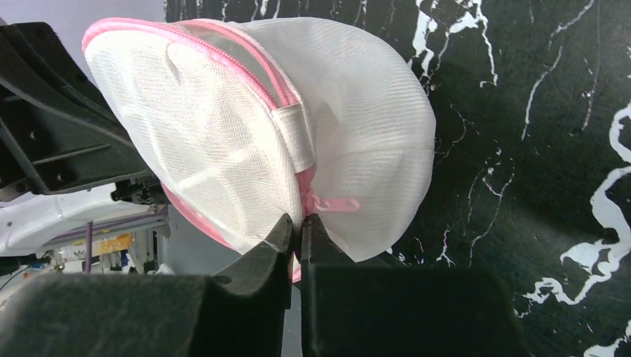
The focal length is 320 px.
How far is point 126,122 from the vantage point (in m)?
0.161

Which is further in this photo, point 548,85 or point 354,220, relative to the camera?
point 548,85

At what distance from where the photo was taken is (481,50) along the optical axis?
209 millimetres

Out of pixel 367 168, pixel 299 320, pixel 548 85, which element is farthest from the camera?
pixel 299 320

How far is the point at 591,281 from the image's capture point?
0.183 meters

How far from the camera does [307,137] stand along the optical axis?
130 millimetres

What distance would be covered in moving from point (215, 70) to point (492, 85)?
0.176 m

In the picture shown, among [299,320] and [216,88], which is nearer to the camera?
[216,88]

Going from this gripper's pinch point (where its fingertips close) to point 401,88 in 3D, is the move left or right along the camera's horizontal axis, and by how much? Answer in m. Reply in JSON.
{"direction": "right", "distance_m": 0.053}

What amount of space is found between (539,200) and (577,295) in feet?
0.194

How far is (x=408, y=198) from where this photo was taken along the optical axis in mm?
174

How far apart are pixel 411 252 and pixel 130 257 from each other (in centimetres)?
104.0

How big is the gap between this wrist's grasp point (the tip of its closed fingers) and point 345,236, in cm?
2.7

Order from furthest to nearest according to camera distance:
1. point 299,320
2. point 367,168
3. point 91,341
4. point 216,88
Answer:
point 299,320 > point 367,168 > point 216,88 > point 91,341

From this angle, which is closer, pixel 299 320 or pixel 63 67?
pixel 63 67

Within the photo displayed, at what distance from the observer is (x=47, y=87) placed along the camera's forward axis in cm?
18.9

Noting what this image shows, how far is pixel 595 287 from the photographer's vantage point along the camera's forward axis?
18.2 centimetres

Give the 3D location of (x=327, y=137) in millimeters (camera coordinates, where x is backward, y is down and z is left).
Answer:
(-153, -21, -6)

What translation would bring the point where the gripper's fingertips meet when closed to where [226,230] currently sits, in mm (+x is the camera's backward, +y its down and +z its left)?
(-24, 8, 40)

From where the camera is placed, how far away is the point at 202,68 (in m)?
0.125

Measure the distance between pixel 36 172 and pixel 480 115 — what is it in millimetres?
287

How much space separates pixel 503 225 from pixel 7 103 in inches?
12.38

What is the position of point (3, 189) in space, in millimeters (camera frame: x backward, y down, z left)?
(-192, 5, 189)

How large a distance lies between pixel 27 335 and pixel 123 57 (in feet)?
0.461

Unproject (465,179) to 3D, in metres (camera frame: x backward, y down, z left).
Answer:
(-0.229, -0.002, -0.107)

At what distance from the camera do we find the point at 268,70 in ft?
0.417

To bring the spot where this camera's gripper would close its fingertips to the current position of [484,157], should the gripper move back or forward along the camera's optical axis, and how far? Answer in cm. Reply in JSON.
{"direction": "forward", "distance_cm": 6.8}
